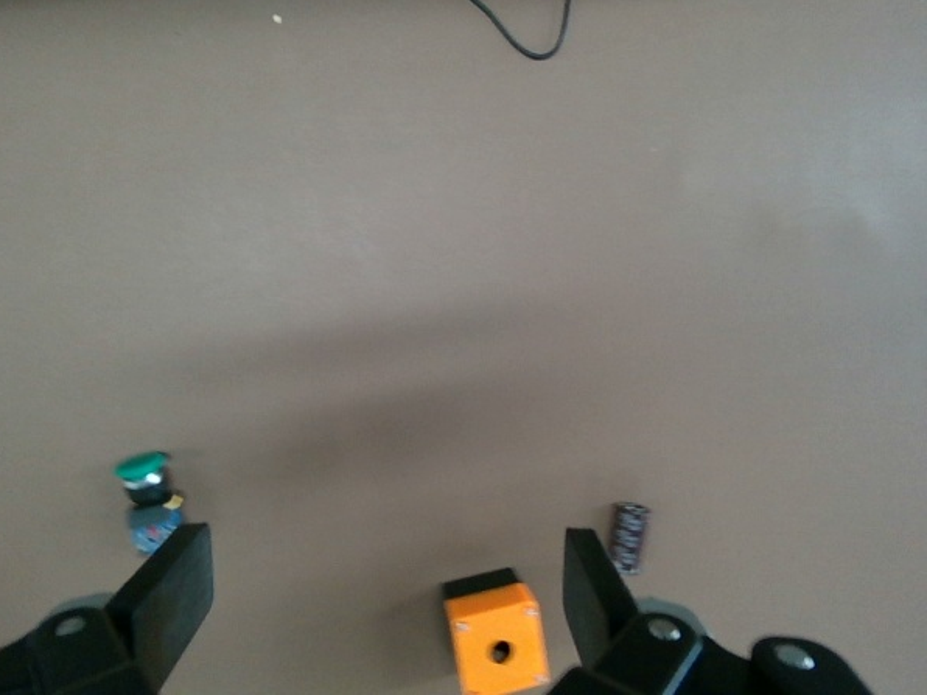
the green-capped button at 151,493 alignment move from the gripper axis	left by 22cm, down by 12cm
